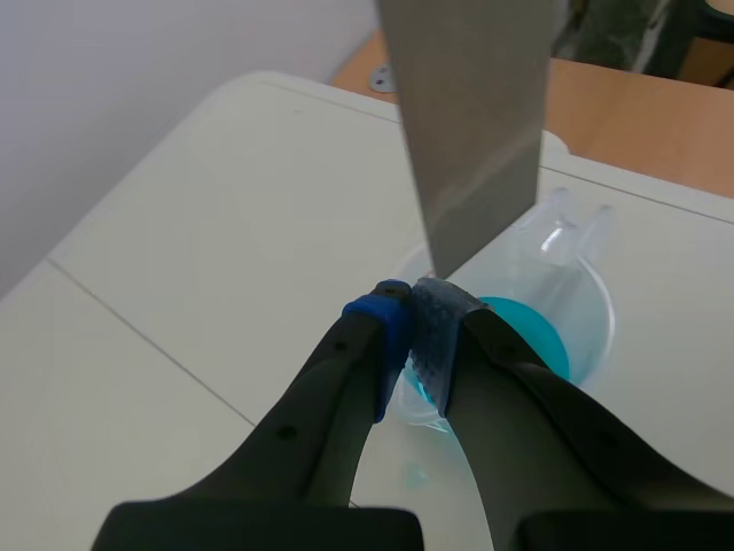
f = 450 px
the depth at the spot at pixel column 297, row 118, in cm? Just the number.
42.5
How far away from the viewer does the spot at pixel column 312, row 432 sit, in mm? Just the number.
70
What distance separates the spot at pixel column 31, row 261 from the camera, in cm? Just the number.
52.4
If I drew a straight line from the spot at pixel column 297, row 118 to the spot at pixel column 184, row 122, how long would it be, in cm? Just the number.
13.0
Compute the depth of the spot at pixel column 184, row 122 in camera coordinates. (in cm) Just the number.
46.3
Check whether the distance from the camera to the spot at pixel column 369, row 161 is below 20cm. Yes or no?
no
